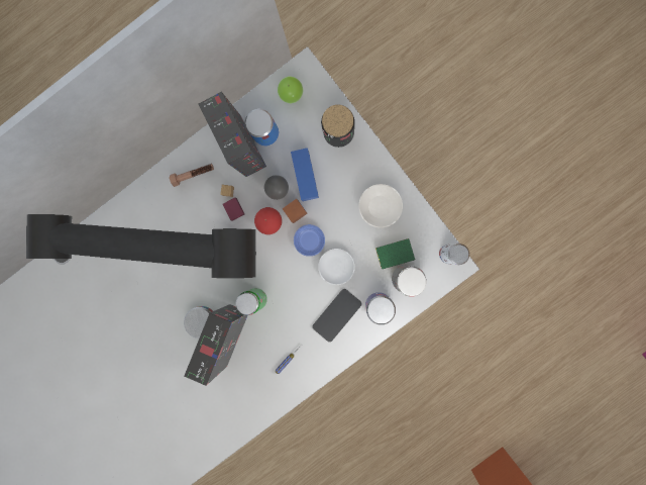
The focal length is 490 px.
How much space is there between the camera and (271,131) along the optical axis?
1.275 m

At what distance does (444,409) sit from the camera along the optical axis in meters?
2.177

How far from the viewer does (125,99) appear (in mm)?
1348

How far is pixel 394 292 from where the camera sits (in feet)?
4.420

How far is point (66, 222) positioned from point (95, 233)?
0.328ft

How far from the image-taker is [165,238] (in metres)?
0.938

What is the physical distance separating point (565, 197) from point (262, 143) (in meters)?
1.481

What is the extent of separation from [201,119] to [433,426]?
5.286 ft

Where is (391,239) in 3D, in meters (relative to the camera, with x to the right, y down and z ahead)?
(0.187, -0.007, 1.351)

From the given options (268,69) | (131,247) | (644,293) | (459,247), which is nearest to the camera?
(131,247)

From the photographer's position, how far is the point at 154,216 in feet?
4.555

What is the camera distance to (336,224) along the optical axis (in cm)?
136.0

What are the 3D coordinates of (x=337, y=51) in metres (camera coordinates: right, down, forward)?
(0.066, -0.868, 2.236)

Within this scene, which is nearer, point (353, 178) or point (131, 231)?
point (131, 231)

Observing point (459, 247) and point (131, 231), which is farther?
point (459, 247)

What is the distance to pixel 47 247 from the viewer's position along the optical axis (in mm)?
995

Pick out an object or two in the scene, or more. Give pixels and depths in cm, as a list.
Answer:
- block (295,211): 132.1 cm
- jar (338,125): 123.8 cm
- sponge (395,254): 132.4 cm
- can (380,308): 123.9 cm

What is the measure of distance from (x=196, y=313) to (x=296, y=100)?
0.639 meters
